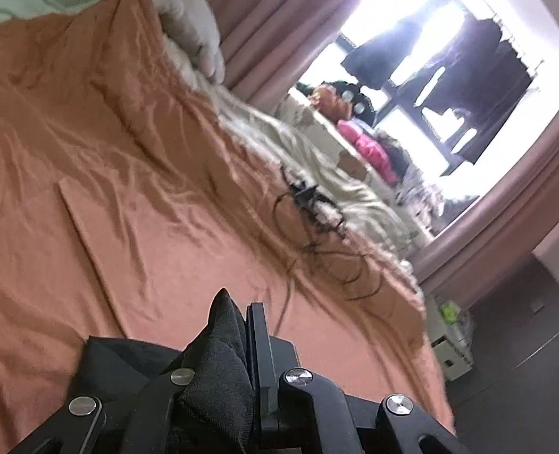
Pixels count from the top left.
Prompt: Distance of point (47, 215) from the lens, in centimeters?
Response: I'd estimate 37.1 centimeters.

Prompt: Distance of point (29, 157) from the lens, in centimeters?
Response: I'd estimate 40.0 centimeters.

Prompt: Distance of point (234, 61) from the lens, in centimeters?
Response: I'd estimate 141.8 centimeters.

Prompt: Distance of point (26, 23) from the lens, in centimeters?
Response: I'd estimate 50.1 centimeters.

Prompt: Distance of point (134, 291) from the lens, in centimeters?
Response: I'd estimate 41.1 centimeters.

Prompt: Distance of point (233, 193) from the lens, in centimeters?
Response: I'd estimate 75.7 centimeters.

